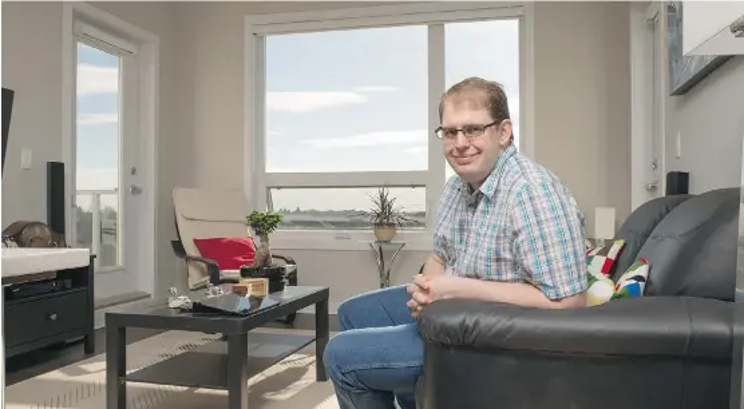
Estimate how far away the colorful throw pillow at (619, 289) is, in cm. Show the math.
Opposite edges: (588, 287), (648, 275)
True span ~ 15.6 cm
Span in the image = sqrt((648 - 588)**2 + (287 - 275)**2) = 61 px
Focal length ~ 640 px
Distance = focal length * true span / span in the image = 640 * 15.6 / 61 = 163.7 cm
